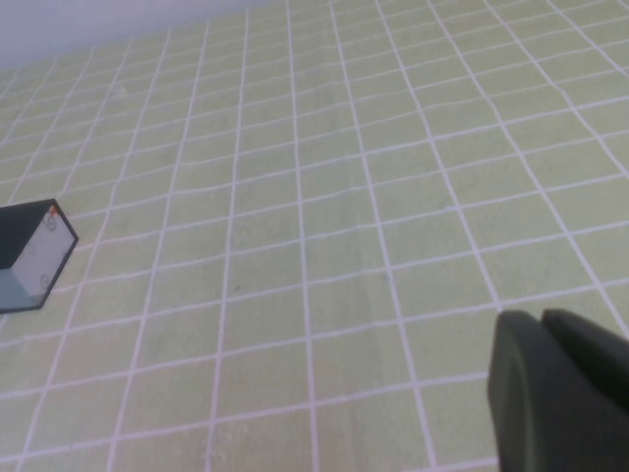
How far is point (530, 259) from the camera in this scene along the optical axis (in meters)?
0.322

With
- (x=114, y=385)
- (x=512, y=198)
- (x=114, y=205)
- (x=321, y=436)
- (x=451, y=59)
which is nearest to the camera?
(x=321, y=436)

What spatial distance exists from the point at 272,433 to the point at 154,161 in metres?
0.284

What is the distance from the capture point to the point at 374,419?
0.888 ft

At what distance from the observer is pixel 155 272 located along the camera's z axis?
38.0 centimetres

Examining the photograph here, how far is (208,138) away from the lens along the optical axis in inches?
19.59

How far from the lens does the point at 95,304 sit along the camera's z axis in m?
0.370

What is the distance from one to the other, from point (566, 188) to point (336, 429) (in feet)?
0.664

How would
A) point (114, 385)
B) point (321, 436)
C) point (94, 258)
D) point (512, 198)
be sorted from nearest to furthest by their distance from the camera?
1. point (321, 436)
2. point (114, 385)
3. point (512, 198)
4. point (94, 258)

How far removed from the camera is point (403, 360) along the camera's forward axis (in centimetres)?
29.1

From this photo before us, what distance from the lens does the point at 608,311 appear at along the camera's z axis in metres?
0.288

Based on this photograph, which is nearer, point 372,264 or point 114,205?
point 372,264

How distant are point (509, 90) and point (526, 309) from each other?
0.217 meters

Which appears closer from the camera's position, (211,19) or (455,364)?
(455,364)

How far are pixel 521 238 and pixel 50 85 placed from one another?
555 mm

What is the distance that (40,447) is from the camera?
0.298 m

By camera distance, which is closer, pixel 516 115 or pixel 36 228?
pixel 36 228

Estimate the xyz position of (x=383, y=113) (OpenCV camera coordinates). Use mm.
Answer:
(56, -106, 467)

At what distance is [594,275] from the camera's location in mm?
305

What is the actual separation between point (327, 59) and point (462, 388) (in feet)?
1.253

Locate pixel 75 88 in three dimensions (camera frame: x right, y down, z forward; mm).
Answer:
(-253, -170, 642)

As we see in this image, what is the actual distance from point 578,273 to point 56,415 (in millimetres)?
278

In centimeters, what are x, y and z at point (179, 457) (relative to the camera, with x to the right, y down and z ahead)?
(-6.1, 9.7, 27.7)
